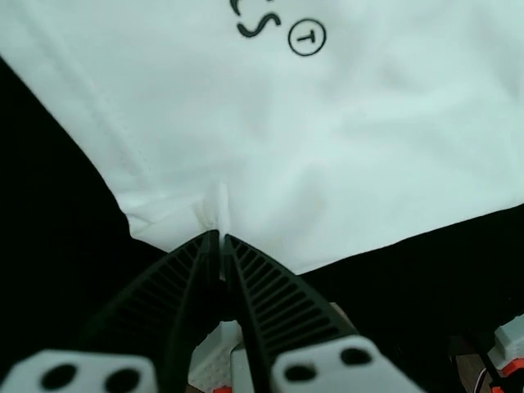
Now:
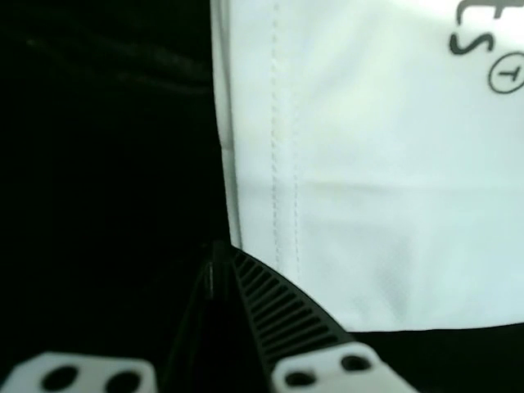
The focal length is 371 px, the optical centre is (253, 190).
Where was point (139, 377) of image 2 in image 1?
on the gripper
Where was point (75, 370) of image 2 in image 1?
on the gripper
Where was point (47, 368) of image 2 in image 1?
on the gripper
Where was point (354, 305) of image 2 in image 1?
[245, 110]
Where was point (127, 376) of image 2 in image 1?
on the gripper
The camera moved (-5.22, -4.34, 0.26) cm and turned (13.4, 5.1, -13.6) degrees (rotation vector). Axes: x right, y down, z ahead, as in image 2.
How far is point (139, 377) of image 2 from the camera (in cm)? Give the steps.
In image 1: it moves with the camera, so can't triangulate
Depth by eye ≈ 6.9 cm
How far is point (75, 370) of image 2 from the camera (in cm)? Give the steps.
In image 1: it moves with the camera, so can't triangulate
Depth by eye ≈ 7.0 cm
